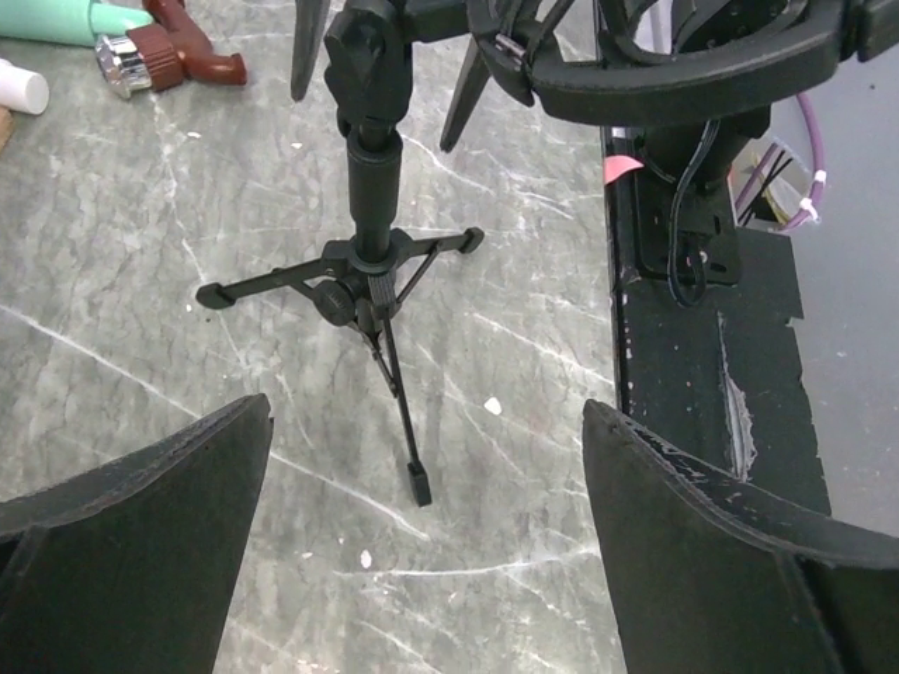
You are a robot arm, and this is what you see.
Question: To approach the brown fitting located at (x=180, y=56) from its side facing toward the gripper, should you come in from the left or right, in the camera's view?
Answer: right

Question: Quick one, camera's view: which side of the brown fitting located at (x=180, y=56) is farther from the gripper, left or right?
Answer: left

